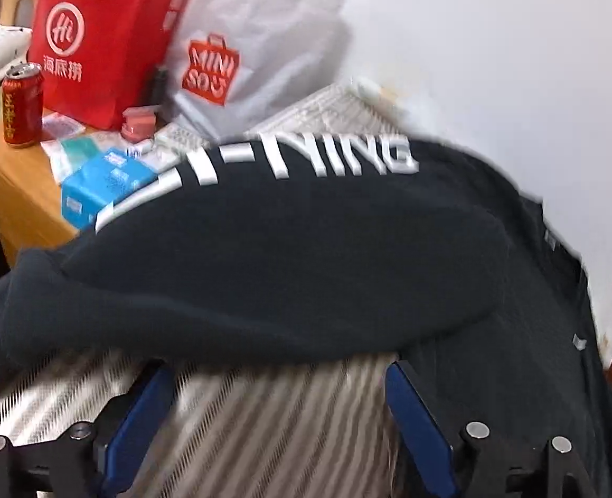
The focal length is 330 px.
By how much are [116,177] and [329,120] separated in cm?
23.8

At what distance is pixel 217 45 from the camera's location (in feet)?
1.229

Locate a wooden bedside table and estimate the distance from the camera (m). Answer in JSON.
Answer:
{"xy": [16, 186], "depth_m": 0.283}

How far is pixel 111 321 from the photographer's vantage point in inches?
3.32

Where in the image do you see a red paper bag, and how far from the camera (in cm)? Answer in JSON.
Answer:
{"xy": [101, 33], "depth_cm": 29.2}

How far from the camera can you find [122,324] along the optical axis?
0.087 metres

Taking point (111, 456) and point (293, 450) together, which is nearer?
point (111, 456)

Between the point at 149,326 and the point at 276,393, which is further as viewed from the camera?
the point at 276,393

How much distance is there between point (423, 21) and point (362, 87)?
0.521 feet

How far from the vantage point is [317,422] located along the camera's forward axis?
0.418 ft

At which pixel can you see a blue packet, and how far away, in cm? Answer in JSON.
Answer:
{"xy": [106, 186], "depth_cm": 27.4}

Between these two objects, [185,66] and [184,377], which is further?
[185,66]

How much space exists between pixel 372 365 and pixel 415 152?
278 millimetres

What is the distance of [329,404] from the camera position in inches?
5.39

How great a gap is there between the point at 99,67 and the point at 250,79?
0.712ft

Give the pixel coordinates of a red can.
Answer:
(21,104)

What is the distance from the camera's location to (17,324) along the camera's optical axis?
0.066m

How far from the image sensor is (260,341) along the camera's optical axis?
0.123 metres

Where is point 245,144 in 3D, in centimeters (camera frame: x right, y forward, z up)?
(-4.2, 22.1, 7.5)

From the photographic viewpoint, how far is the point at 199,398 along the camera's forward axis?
0.109 meters

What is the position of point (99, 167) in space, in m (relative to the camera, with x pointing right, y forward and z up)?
(-0.215, 0.286, 0.091)

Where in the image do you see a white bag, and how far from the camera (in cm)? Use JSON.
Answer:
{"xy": [254, 43], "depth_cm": 36.4}
